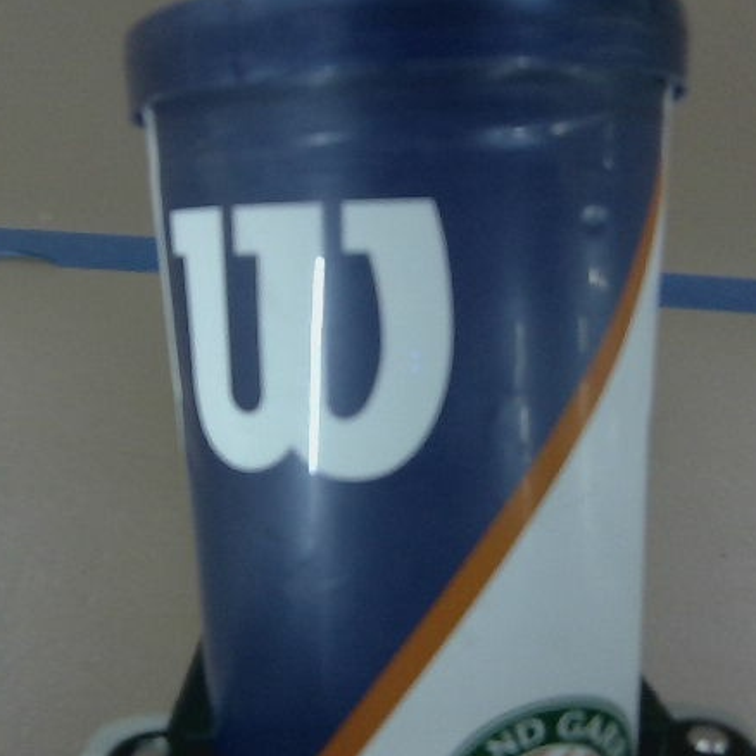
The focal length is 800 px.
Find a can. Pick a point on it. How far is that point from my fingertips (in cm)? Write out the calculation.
Where the fingertips would meet: at (401, 660), depth ≈ 16.0 cm
Can: at (409, 154), depth ≈ 8.4 cm
Ahead = object depth - fingertip depth = 8.4 - 16.0 = -7.6 cm
Right of the fingertips ≈ -0.5 cm
Down from the fingertips ≈ -8.1 cm
Distance = sqrt(ahead^2 + right^2 + down^2) = sqrt((-7.6)^2 + (-0.5)^2 + (-8.1)^2) = 11.1 cm
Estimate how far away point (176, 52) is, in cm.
8.9
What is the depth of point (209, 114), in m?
0.089
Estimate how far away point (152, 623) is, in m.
0.234
